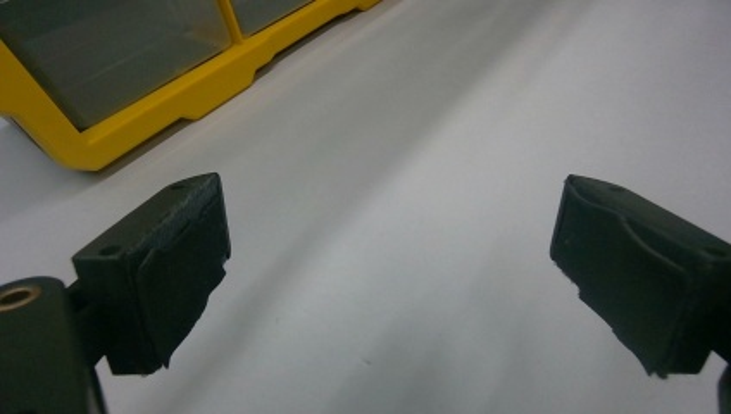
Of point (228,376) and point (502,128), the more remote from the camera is point (502,128).
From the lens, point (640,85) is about 22.1 centimeters away.
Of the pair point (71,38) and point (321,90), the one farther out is point (321,90).
